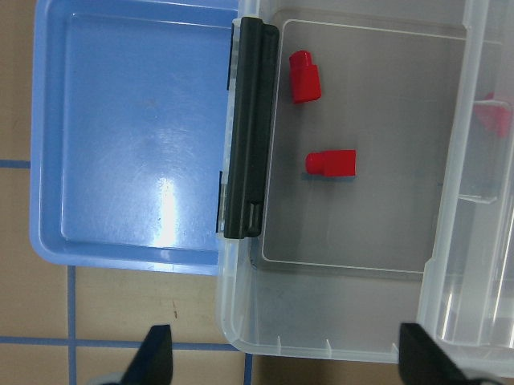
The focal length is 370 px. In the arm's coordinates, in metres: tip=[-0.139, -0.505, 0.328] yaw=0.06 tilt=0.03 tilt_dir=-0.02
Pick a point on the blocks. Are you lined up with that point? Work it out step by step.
Blocks: pixel (332, 164)
Spot straight below the gripper: (262, 211)
Gap right in the image ~ 0.082 m
Gap up in the image ~ 0.062 m
Image right, in the arm's axes = (cos(yaw), sin(yaw)) = (cos(0.06), sin(0.06)) = (0.998, 0.060)
Image up, in the arm's axes = (-sin(yaw), cos(yaw)) = (-0.060, 0.998)
Move = gap right * image right + gap up * image up = 0.082 * (0.998, 0.060) + 0.062 * (-0.060, 0.998) = (0.078, 0.067) m
Goal = tip + move = (-0.139, -0.505) + (0.078, 0.067) = (-0.061, -0.438) m
Distance to move = sqrt(0.078**2 + 0.067**2) = 0.103 m
Lined up (within 0.02 m)? 0.103 >= 0.02, so no
